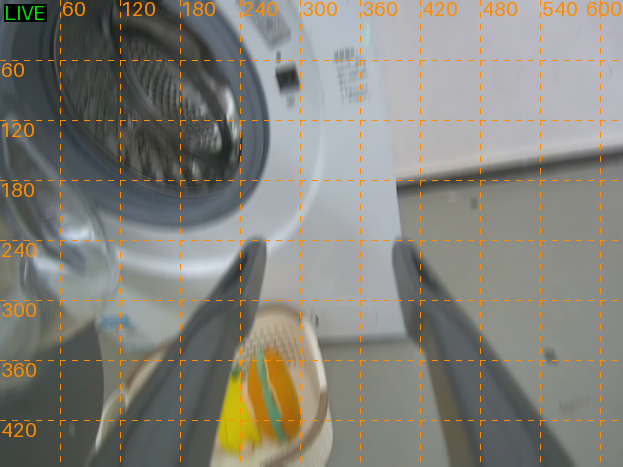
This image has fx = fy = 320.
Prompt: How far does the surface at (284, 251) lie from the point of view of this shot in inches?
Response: 18.2 in.

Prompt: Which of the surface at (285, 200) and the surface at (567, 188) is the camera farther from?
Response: The surface at (567, 188).

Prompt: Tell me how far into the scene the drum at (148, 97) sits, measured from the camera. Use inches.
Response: 29.0 in.

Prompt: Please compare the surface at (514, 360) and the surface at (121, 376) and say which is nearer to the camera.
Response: The surface at (514, 360).

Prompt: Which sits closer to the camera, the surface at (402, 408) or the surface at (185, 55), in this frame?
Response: The surface at (402, 408).

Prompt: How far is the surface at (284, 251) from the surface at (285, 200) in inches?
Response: 3.1 in.

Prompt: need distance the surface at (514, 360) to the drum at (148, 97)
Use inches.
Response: 36.0 in.

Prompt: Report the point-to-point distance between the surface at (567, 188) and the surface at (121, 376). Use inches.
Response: 46.2 in.

